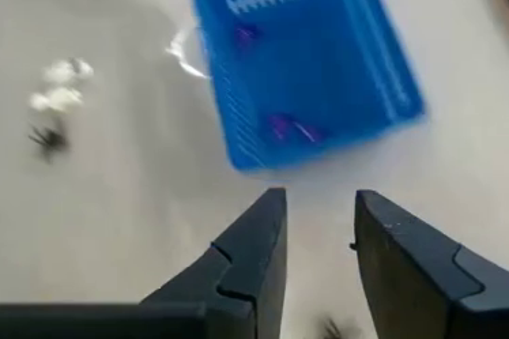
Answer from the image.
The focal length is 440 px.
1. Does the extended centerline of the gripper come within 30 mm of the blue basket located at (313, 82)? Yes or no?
yes
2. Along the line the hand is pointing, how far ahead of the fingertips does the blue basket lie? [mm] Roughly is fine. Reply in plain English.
218 mm in the pointing direction.
